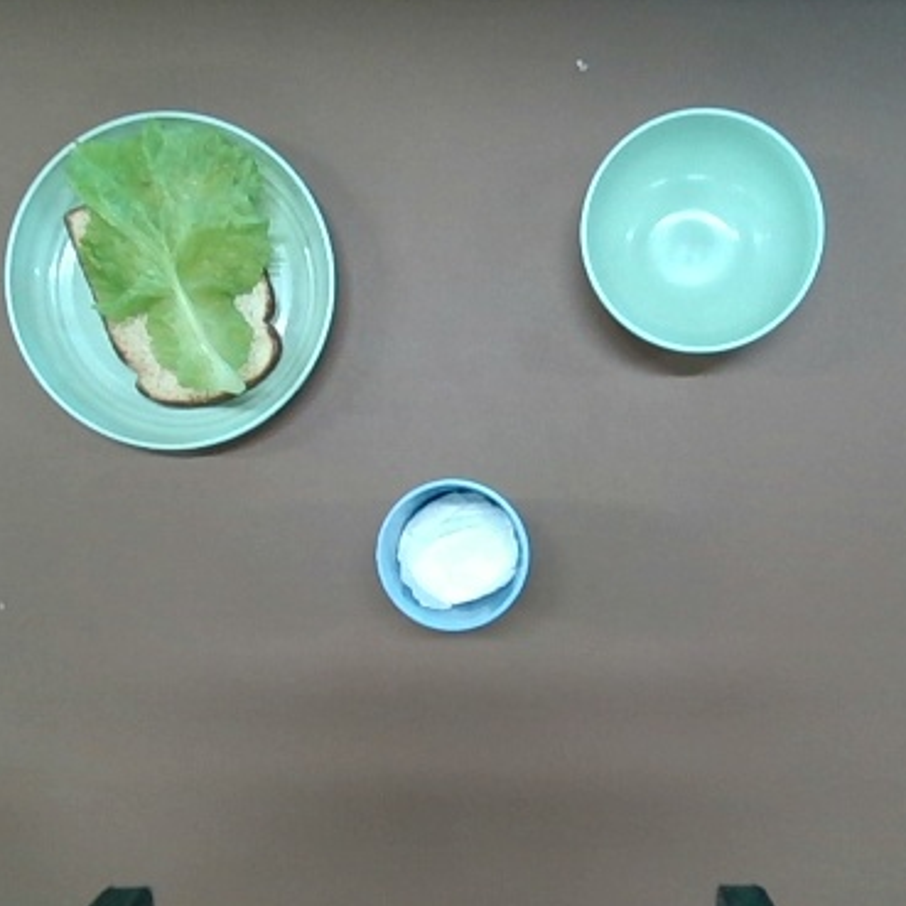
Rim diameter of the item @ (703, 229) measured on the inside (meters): 0.125 metres
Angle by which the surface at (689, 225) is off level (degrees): 15°
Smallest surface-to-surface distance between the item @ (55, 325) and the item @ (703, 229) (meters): 0.146 metres
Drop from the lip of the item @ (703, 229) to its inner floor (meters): 0.042 metres
